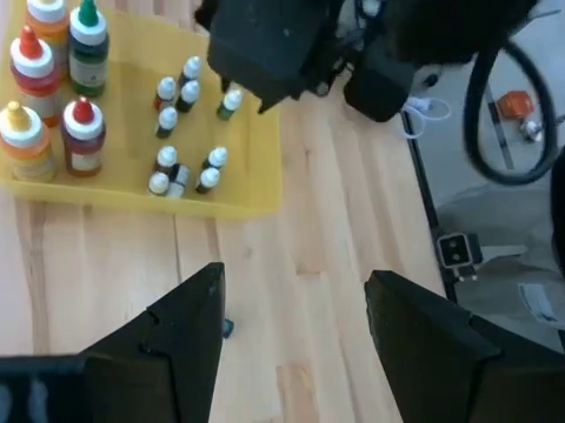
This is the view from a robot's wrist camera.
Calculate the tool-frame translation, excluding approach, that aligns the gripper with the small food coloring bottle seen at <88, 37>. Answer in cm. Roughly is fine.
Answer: left by 16; up by 9
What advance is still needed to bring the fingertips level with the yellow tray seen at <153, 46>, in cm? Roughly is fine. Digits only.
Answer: 35
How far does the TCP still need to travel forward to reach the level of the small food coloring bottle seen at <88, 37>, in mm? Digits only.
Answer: 250
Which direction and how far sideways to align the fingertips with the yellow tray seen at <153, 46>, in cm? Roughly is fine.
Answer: left by 13
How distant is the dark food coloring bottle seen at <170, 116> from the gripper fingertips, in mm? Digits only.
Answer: 315
